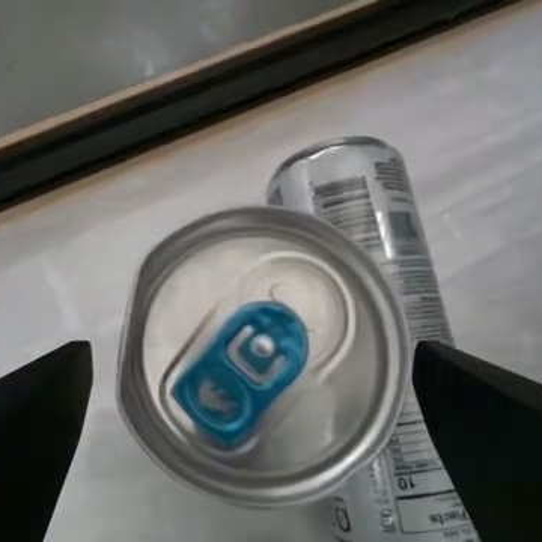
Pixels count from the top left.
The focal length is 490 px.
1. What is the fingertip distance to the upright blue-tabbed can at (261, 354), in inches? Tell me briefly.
The distance separating the upright blue-tabbed can at (261, 354) from the fingertips is 1.0in.
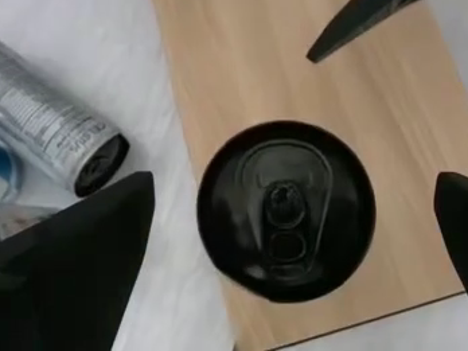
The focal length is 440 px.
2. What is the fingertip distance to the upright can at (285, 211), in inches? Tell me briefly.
The distance separating the upright can at (285, 211) from the fingertips is 0.9in.
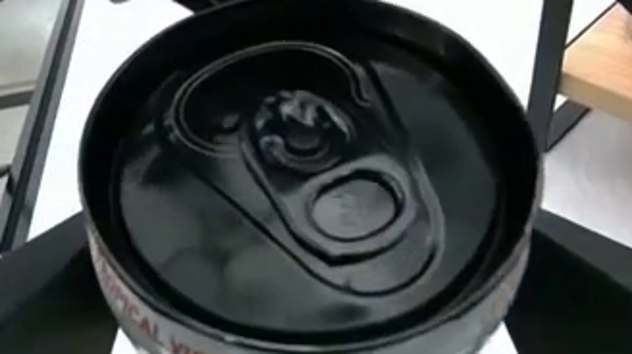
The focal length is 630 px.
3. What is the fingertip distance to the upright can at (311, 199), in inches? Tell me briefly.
The distance separating the upright can at (311, 199) from the fingertips is 1.4in.
